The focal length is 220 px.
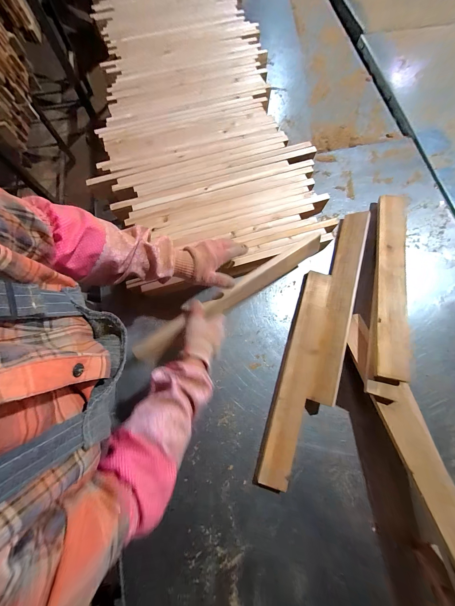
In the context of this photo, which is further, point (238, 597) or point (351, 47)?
point (351, 47)

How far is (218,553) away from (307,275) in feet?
2.053

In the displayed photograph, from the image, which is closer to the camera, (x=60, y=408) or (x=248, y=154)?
(x=60, y=408)

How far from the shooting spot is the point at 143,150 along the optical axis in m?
0.642

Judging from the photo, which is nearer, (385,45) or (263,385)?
(263,385)

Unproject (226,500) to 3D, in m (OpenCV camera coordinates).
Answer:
(-0.001, 0.408, 0.463)

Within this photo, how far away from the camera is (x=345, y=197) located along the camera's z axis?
673 millimetres

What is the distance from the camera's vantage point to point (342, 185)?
68.0cm

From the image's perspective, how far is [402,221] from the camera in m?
0.578

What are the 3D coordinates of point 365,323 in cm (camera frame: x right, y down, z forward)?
(32.2, 4.9, 52.5)

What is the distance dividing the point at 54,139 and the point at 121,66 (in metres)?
1.159

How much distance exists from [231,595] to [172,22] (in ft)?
5.439

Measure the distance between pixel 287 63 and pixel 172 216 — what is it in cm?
84.0

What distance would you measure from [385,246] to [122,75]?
98.3 cm

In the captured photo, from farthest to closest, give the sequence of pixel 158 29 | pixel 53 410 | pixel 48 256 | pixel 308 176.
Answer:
pixel 158 29, pixel 308 176, pixel 48 256, pixel 53 410

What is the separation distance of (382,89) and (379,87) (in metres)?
0.014

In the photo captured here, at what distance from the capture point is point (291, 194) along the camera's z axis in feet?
1.970

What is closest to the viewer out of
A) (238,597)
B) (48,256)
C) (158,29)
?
(48,256)

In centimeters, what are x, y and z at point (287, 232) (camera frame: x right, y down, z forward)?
(15.3, -17.9, 56.8)

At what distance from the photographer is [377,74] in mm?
857

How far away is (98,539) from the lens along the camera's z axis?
200 millimetres

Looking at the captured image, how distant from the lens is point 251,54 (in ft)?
2.579

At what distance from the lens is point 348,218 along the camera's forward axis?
628mm
